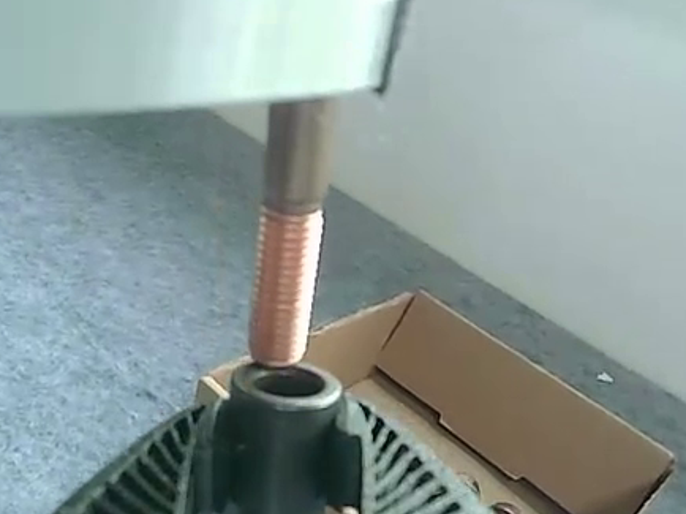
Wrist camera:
Report the depth value at point (391, 168). -> The camera is 59.9 cm from point (391, 168).
Would you say the dark sleeve located at (274, 451) lies more than 20 cm from where the camera is? -> No.
Out of point (310, 421) and point (425, 192), which is closer in? -> Point (310, 421) is closer to the camera.
Figure out whether point (124, 361) or point (229, 426) is nearer the camera. -> Should be point (229, 426).
point (460, 290) further than 20 cm from cam -> Yes.
What's the z-distance of point (546, 478) from the camera? -> That's 34.4 cm.
